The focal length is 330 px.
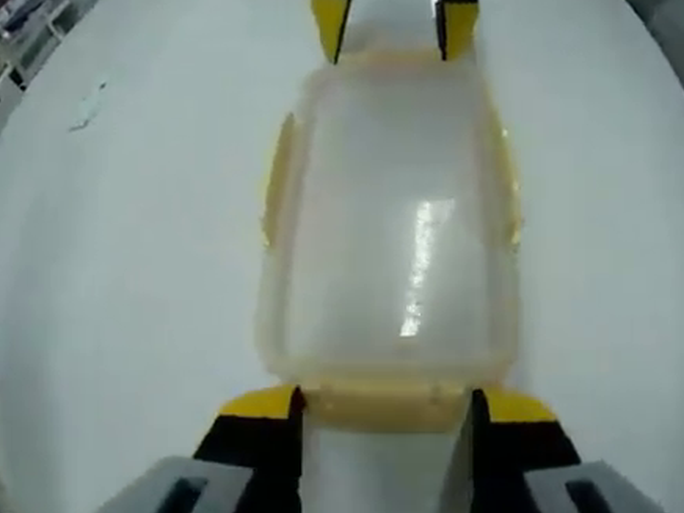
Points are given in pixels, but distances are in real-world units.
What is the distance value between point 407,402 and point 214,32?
33.5 centimetres

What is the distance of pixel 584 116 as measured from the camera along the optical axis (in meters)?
0.148

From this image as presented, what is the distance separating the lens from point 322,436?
128 millimetres

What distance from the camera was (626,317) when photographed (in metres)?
0.112

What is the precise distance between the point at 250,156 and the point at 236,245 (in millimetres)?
55

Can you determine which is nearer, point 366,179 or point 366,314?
point 366,314

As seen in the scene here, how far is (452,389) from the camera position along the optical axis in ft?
0.347

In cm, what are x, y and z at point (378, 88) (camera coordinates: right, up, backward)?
(2.0, 10.1, -18.0)

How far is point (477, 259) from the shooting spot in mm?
138

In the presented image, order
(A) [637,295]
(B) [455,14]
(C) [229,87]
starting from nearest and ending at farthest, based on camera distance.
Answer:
(A) [637,295] < (B) [455,14] < (C) [229,87]

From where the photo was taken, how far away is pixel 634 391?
0.100 m

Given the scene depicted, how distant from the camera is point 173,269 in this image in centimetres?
16.9

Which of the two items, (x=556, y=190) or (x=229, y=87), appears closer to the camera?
(x=556, y=190)

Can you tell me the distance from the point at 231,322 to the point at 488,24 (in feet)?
0.867

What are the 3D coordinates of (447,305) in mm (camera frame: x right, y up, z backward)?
(44, -21, -135)

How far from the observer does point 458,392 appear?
0.104 meters

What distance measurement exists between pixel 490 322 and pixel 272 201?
0.120 meters
